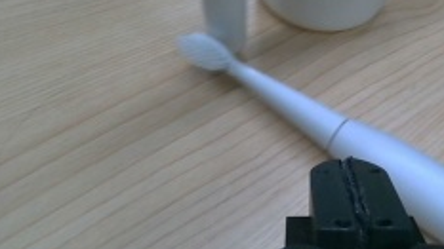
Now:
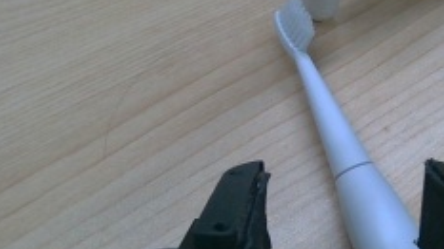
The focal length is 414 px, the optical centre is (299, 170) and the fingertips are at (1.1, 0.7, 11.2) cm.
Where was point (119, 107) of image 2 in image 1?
[7, 143]
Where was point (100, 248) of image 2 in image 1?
out of view
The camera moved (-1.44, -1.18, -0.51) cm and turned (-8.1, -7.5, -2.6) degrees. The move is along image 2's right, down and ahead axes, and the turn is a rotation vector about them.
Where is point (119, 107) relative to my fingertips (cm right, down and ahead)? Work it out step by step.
In image 1: (7, 143)
Lens distortion: small
Without the rotation = (7, 143) rotated by (8.1, 7.5, 2.6) degrees = (79, 76)
Disparity in x = 79 - 119 = -40 px
Pixels from centre = 79 - 299 = -220 px
Depth = (focal length · move right - pixels from centre · move ahead) / disparity = (414 · (-1.44) - (-220) · (-0.51)) / (-40) = (-596.16 - 112.2) / (-40) = -708.36 / (-40) = 17.7 cm
Right of the camera = (x - centre x) · depth / focal length = (119 - 299) · 17.7 / 414 = -7.7 cm
Down from the camera = (y - centre y) · depth / focal length = (107 - 170) · 17.7 / 414 = -2.7 cm
From the fingertips = (right, down, depth) - fingertips = (-7.7, -2.7, 17.7) - (1.1, 0.7, 11.2) = (-8.8, -3.4, 6.5) cm
Would closing now pinch that exact spot? no
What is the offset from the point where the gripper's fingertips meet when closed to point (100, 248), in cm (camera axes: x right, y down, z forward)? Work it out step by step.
In image 1: out of view, so can't triangulate
Depth by eye ≈ 15.6 cm
Right of the camera = (x - centre x) · depth / focal length = (100 - 299) · 15.6 / 414 = -7.5 cm
Down from the camera = (y - centre y) · depth / focal length = (248 - 170) · 15.6 / 414 = 2.9 cm
From the fingertips = (right, down, depth) - fingertips = (-7.5, 2.9, 15.6) - (1.1, 0.7, 11.2) = (-8.6, 2.2, 4.4) cm
Would closing now pinch that exact spot? no
